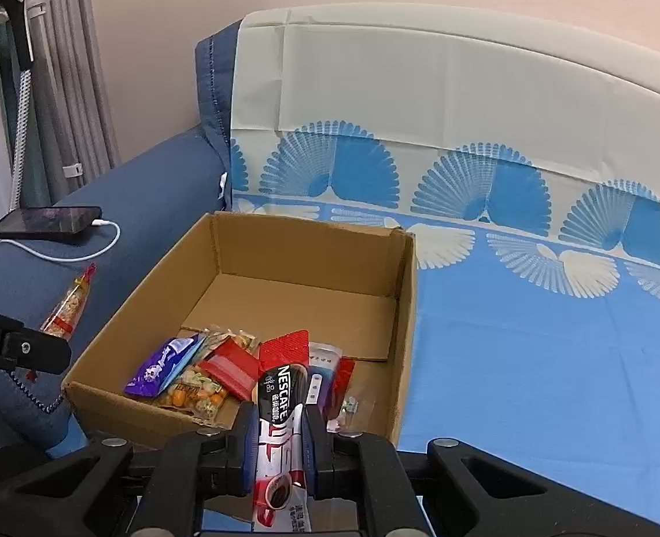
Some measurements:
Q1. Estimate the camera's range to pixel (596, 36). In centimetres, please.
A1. 61.2 centimetres

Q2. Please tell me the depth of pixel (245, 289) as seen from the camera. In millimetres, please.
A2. 598 millimetres

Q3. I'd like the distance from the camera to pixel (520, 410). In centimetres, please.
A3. 45.4 centimetres

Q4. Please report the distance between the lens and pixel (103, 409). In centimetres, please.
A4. 30.6 centimetres

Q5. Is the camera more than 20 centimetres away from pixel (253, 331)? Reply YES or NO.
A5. YES

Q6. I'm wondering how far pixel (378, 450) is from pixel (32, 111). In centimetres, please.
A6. 103.9 centimetres

